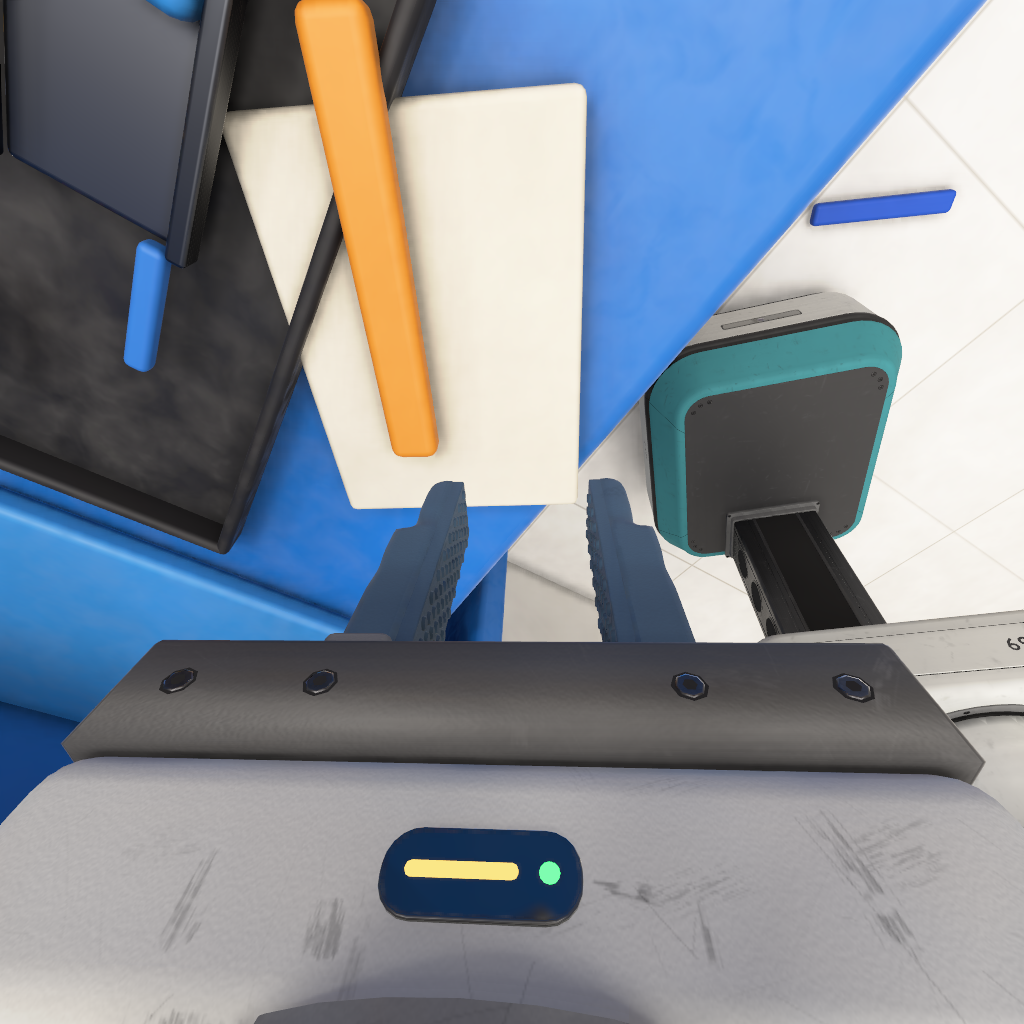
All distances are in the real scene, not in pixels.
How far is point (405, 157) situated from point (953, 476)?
5.217 feet

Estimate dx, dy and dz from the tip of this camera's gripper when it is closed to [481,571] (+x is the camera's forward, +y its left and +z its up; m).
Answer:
(0.373, 0.037, -0.064)

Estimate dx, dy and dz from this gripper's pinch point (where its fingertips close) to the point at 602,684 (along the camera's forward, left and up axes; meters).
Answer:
(-0.095, -0.007, -0.025)

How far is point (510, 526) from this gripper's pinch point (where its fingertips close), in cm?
32.9

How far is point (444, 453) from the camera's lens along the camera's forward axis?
0.411m

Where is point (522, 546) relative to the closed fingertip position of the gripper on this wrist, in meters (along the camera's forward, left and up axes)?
(1.386, -0.027, -0.105)

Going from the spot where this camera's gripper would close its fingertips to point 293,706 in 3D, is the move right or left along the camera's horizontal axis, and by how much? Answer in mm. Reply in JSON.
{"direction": "left", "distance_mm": 34}

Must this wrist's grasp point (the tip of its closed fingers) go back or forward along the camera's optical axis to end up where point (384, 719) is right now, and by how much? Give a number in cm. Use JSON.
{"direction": "back", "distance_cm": 9.8}

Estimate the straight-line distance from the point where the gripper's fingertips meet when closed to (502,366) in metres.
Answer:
0.222

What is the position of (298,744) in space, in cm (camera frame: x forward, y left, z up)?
(6.3, 2.6, -2.8)

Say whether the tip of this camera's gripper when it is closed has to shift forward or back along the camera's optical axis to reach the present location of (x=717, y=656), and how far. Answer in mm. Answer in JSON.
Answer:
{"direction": "back", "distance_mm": 91}

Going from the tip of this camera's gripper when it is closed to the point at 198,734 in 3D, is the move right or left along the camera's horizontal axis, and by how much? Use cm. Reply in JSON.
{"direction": "left", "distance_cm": 4.4}

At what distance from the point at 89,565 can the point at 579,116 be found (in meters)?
0.574

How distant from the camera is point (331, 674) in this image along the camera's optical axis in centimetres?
7.3

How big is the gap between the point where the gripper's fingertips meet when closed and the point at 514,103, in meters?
0.235

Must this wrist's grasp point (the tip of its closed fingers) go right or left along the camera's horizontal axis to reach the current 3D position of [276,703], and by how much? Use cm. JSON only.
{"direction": "left", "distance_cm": 3.6}

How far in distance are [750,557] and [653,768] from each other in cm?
104.0

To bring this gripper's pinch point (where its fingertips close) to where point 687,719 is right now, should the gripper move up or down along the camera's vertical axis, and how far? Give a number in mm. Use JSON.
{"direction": "down", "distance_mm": 27}

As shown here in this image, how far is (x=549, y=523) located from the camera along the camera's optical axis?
1.486m

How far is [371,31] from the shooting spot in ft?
0.789
